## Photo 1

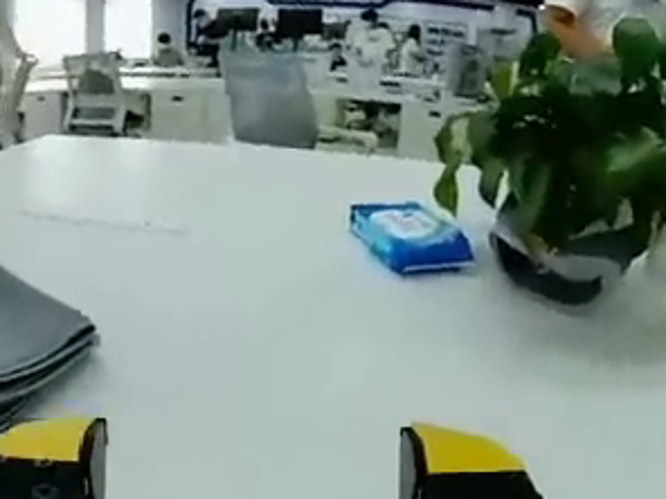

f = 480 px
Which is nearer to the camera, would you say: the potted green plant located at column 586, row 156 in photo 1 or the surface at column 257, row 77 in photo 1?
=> The potted green plant located at column 586, row 156 in photo 1 is nearer the lens.
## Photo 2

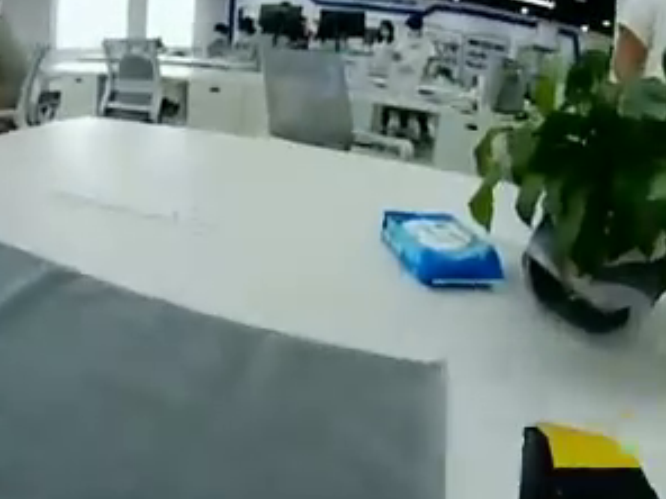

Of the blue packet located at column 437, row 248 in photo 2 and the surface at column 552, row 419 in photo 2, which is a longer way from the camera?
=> The blue packet located at column 437, row 248 in photo 2 is further away.
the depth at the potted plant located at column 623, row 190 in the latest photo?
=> It's 39.1 cm away.
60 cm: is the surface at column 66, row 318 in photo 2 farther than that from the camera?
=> No
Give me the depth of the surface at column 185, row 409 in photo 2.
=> 30.4 cm, roughly.
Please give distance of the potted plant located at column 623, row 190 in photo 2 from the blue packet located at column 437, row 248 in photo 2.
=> Close to 23.6 cm.
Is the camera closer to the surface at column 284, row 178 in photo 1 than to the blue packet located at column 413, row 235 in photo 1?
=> No
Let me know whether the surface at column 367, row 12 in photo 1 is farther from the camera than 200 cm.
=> Yes
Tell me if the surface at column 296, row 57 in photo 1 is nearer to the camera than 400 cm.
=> Yes
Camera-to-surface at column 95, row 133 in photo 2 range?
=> 103.9 cm, roughly.
